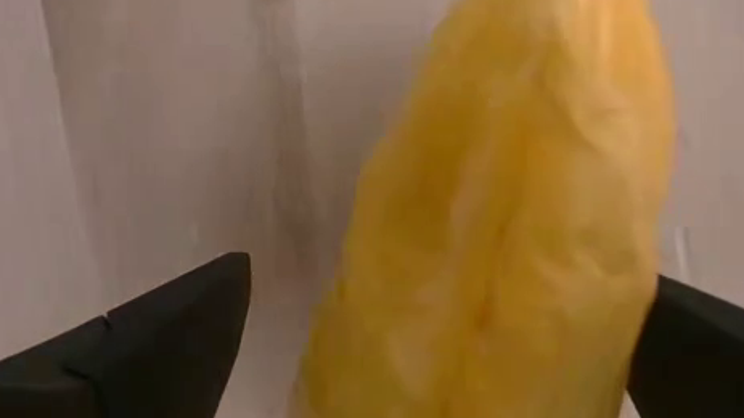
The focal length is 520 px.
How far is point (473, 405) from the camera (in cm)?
7.3
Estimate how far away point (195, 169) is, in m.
0.115
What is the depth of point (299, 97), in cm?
11.3
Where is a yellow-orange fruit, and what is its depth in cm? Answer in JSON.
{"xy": [515, 216], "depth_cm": 7.0}
